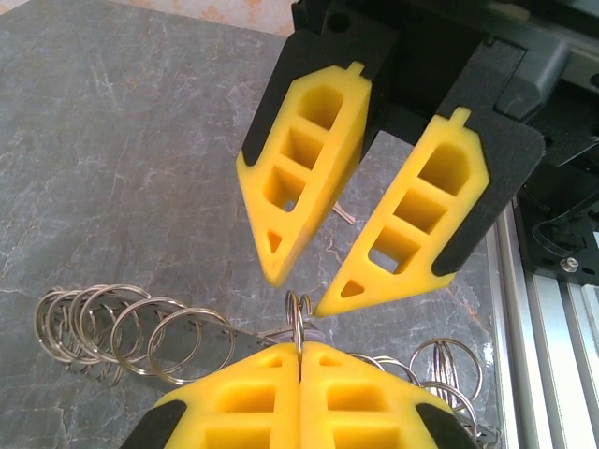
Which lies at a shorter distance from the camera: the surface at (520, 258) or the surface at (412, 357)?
surface at (412, 357)
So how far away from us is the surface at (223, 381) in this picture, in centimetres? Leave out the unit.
7.2
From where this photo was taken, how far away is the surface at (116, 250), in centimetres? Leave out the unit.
31.0
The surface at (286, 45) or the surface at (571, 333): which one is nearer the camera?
surface at (286, 45)
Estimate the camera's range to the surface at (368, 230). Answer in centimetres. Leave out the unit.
9.5
